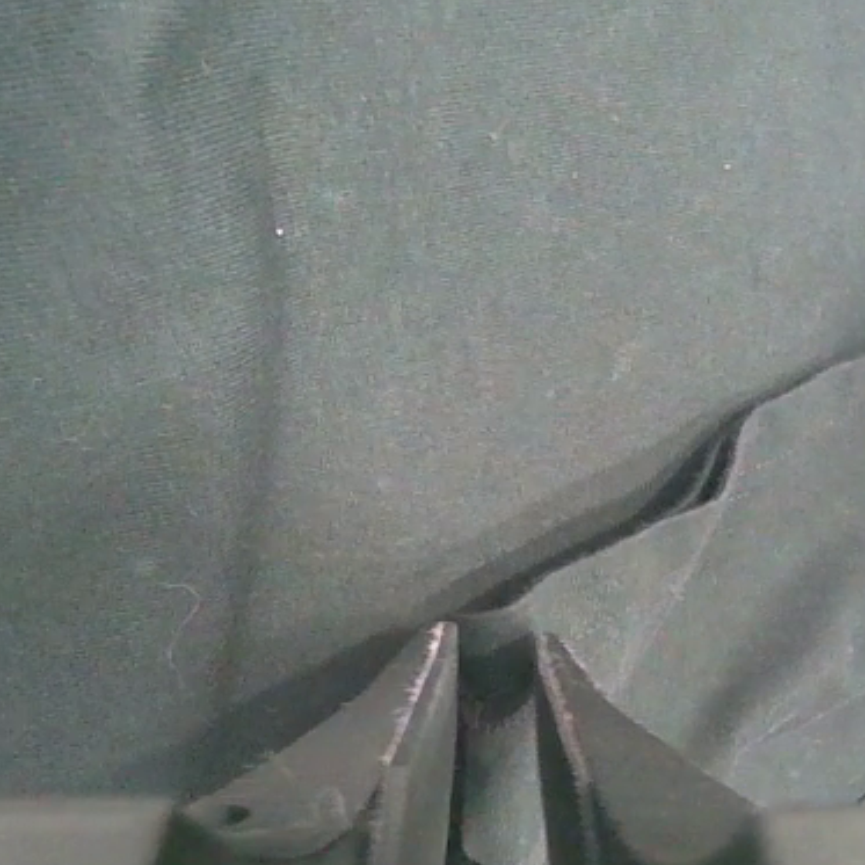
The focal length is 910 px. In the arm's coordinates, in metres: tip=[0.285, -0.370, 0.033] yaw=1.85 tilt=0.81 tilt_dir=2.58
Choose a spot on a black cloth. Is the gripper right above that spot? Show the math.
Black cloth: pixel (244, 325)
Going straight down, the gripper lands at: (437, 615)
Error right in the picture ≈ -0.030 m
Error up in the picture ≈ 0.053 m
Picture right, in the arm's axes = (cos(yaw), sin(yaw)) = (cos(1.85), sin(1.85)) = (-0.276, 0.961)
Picture up, in the arm's axes = (-sin(yaw), cos(yaw)) = (-0.961, -0.276)
Move = error right · picture right + error up · picture up = -0.030 · (-0.276, 0.961) + 0.053 · (-0.961, -0.276) = (-0.043, -0.043) m
Goal = tip + move = (0.285, -0.370) + (-0.043, -0.043) = (0.242, -0.413) m
Length of the move = √((-0.043)² + (-0.043)²) = 0.061 m
Lined up (within 0.02 m)? 0.061 ≥ 0.02, so no
